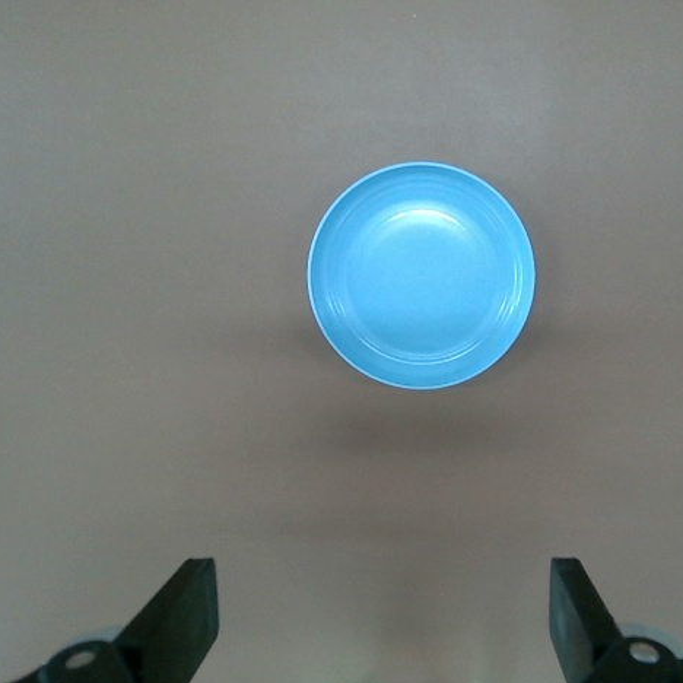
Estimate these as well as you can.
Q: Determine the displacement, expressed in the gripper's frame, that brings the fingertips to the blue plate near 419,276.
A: 9 mm right / 104 mm up / 357 mm forward
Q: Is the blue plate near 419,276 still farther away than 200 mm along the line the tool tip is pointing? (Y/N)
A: Y
